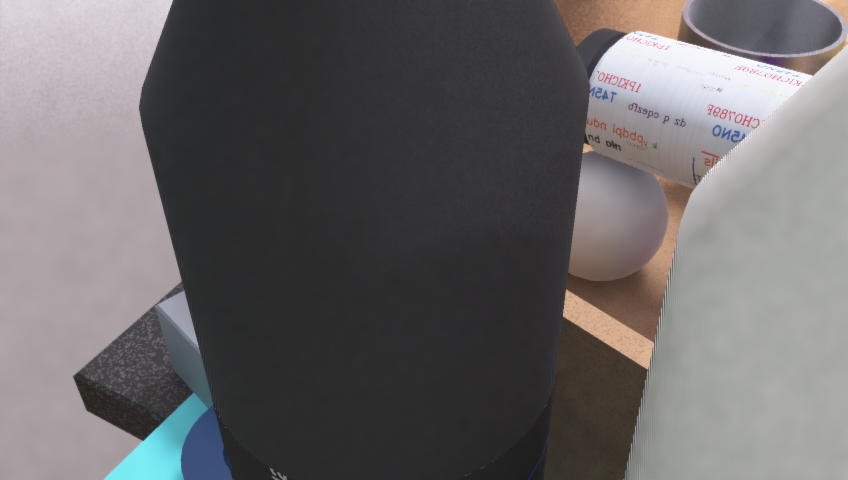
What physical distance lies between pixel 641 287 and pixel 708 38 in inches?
5.48

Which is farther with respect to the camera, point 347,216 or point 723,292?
point 347,216

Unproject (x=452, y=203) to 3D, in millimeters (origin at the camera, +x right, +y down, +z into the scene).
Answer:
(5, -6, 146)

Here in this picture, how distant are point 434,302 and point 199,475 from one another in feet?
0.773

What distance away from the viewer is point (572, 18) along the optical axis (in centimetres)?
51.3

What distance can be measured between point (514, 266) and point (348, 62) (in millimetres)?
50

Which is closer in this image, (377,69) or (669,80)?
(377,69)

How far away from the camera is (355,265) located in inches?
5.93

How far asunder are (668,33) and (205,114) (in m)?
0.515

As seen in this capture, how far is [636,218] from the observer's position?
42.4 centimetres

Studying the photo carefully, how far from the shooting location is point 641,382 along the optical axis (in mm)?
271

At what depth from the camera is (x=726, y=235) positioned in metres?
0.125

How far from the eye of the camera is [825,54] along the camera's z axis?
0.466 m

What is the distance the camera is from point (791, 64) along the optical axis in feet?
1.521

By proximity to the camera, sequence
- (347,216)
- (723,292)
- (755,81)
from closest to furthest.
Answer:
(723,292) < (347,216) < (755,81)

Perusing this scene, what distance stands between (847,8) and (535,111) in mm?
656

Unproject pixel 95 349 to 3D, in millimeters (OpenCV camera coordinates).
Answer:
(-307, 102, 834)

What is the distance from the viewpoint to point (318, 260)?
150 millimetres

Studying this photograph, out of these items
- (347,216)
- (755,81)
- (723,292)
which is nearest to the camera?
(723,292)

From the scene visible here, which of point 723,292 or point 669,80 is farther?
point 669,80

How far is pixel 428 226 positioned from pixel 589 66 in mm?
285

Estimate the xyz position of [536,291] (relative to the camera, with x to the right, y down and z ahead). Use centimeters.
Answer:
(2.2, 1.0, 17.5)

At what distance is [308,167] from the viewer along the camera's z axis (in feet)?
0.467
